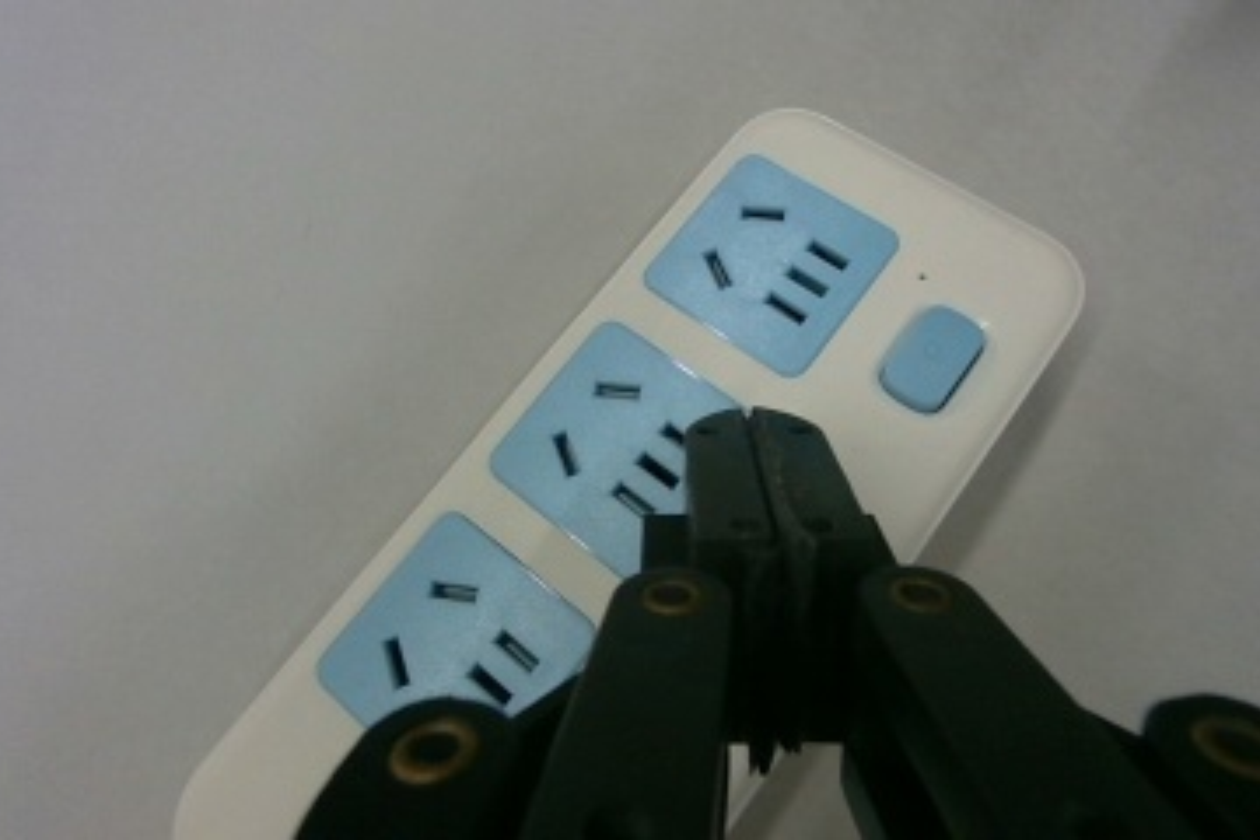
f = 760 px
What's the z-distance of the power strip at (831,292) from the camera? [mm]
about 132 mm
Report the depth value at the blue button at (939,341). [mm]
about 126 mm
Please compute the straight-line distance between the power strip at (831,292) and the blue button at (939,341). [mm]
about 20 mm
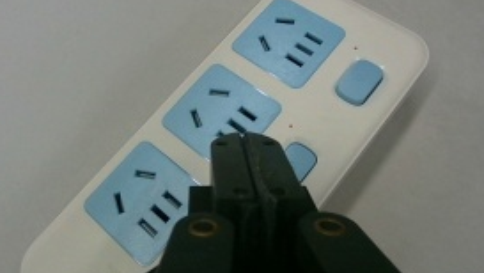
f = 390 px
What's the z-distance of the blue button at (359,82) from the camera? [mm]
about 142 mm
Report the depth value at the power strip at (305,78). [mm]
about 148 mm
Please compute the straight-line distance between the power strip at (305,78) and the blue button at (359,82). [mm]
about 19 mm
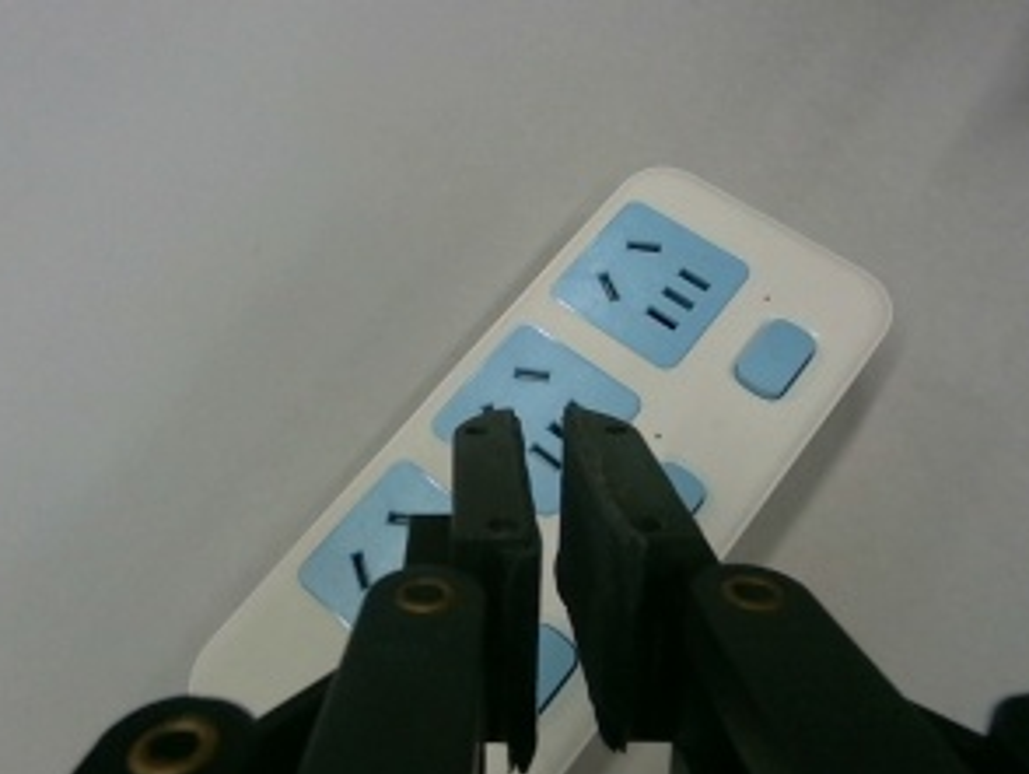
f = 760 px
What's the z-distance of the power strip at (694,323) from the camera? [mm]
about 171 mm
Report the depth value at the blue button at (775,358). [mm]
about 164 mm
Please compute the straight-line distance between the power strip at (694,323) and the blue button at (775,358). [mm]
about 19 mm
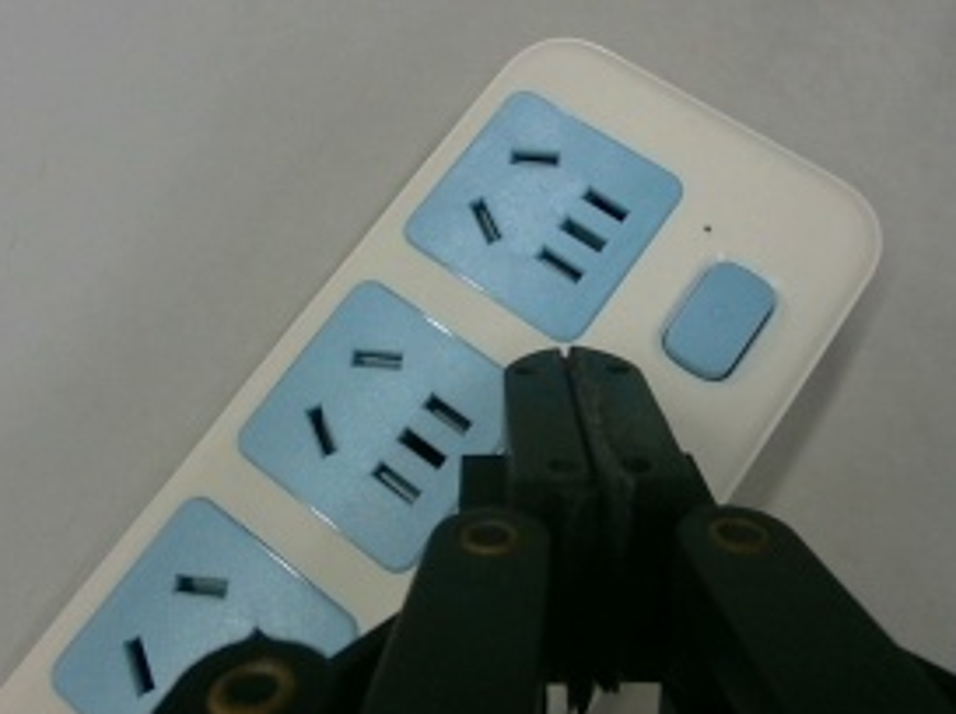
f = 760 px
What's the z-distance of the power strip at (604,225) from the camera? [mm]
about 122 mm
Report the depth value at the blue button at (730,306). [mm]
about 116 mm
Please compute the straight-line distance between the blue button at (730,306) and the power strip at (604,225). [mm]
about 24 mm
